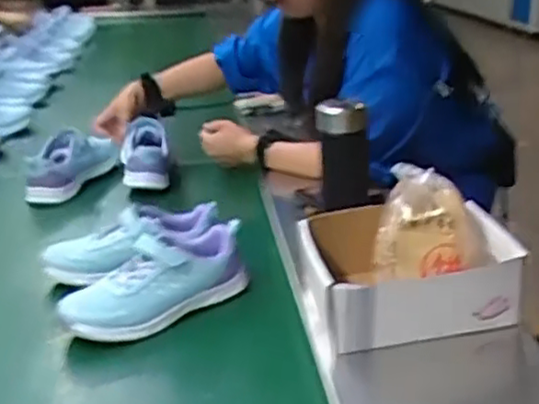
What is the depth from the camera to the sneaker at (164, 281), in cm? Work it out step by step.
Opposite edges: (57, 312), (239, 226)
Actual size parallel to the image plane ~ 25.4 cm
Size in the image = sqrt((239 - 57)**2 + (312 - 226)**2) = 201 px
Focal length ~ 690 px
Distance = focal length * actual size / size in the image = 690 * 25.4 / 201 = 87.2 cm
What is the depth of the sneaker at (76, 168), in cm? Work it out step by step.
Opposite edges: (25, 201), (110, 139)
Actual size parallel to the image plane ~ 20.1 cm
Size in the image = sqrt((110 - 25)**2 + (201 - 139)**2) = 105 px
Distance = focal length * actual size / size in the image = 690 * 20.1 / 105 = 132.1 cm
